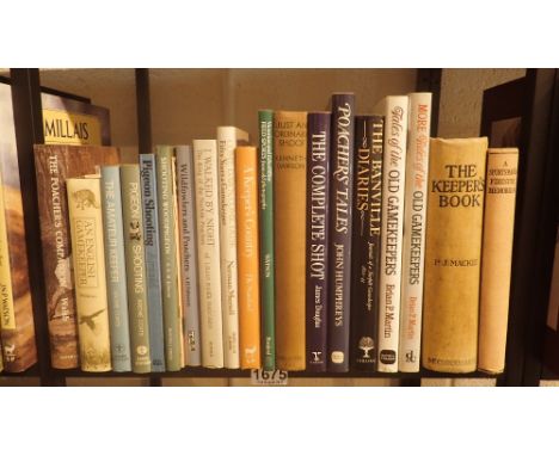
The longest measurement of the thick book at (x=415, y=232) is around 9.4in.
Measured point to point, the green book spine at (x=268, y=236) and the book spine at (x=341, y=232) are 2.5in apart.
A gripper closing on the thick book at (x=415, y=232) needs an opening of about 0.6in.
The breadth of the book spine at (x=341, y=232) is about 0.7in.
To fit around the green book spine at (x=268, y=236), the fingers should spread 0.4in.
